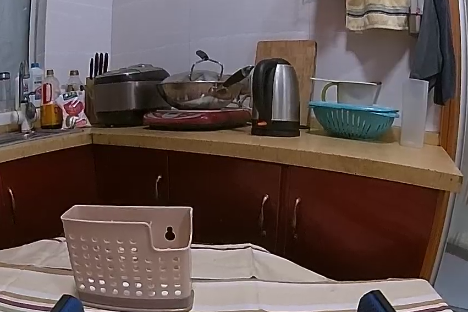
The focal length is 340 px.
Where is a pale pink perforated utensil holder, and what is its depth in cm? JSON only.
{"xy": [130, 256], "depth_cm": 45.0}
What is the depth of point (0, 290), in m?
0.494
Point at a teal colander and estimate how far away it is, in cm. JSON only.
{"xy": [341, 119], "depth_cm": 95.9}
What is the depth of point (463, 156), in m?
1.166
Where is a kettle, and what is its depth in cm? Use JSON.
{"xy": [274, 77], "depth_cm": 90.1}
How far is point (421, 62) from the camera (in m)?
0.903
